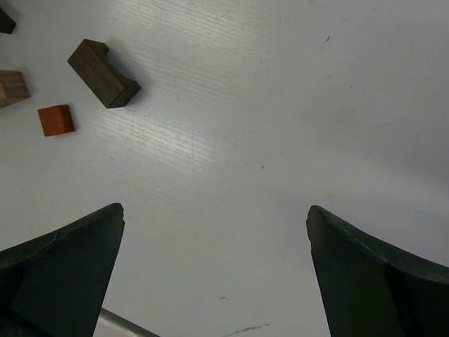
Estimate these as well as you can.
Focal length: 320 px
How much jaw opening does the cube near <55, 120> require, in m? Probably around 0.034 meters.
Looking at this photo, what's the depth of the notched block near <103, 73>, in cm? Roughly 29.5 centimeters.
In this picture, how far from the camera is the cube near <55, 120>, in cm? Maybe 33.7 centimeters.
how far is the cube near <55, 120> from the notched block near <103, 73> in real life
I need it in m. Somewhere around 0.087 meters.
